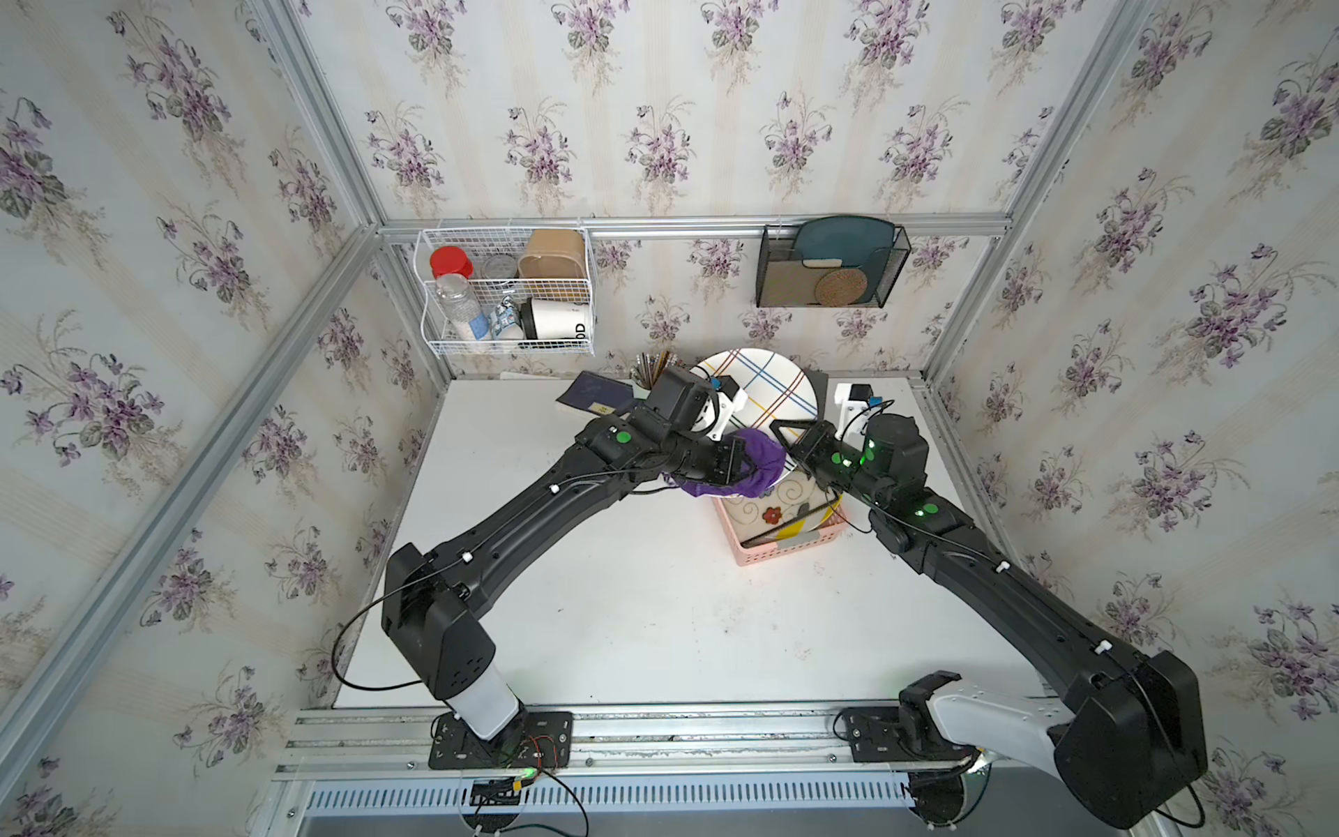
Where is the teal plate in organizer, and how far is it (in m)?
(865, 245), 0.964 m
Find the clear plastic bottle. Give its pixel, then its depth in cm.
(452, 289), 86.8 cm
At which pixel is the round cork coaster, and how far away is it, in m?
(837, 287), 0.987 m
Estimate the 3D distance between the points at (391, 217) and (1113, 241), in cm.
122.7
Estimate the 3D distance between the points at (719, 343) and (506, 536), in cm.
84.8
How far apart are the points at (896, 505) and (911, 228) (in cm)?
62.3
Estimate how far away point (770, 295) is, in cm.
100.9
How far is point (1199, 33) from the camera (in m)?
0.657
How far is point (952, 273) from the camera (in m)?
1.060
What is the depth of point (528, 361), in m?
1.237
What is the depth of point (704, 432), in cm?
63.1
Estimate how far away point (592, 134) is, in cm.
87.0
